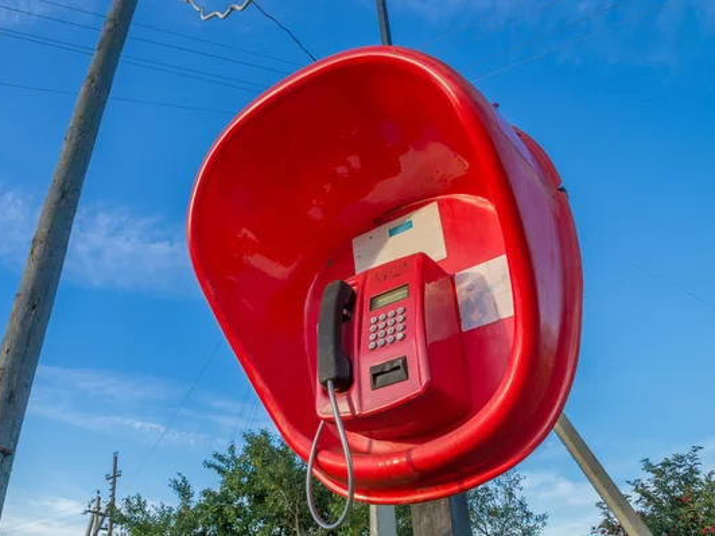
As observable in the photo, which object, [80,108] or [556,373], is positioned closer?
[556,373]

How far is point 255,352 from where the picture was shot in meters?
1.62

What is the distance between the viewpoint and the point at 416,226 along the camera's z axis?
1.61 meters

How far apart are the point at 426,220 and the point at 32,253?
167 centimetres

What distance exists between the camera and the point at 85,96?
2.82 metres

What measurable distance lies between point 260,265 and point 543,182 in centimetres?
80

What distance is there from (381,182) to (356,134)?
0.52 ft

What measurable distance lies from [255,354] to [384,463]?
514 mm

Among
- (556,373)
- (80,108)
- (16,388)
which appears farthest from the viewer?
(80,108)

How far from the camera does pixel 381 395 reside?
118 cm

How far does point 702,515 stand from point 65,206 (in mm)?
5906

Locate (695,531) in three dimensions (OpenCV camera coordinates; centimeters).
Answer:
(309, 241, 564)

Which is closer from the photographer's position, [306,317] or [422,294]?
[422,294]

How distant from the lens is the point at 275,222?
1733 millimetres

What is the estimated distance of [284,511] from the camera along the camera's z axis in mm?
10266

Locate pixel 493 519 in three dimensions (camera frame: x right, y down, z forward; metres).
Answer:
(2.18, 4.03, 9.82)

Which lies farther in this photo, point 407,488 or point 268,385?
point 268,385

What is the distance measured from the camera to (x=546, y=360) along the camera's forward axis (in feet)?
3.98

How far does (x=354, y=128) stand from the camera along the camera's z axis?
1568mm

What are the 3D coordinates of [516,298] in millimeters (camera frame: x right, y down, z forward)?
(307, 58, 1182)

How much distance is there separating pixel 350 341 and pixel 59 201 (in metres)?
1.79

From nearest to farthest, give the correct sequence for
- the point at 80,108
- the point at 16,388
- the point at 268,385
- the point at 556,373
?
the point at 556,373 → the point at 268,385 → the point at 16,388 → the point at 80,108

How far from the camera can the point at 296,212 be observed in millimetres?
1731
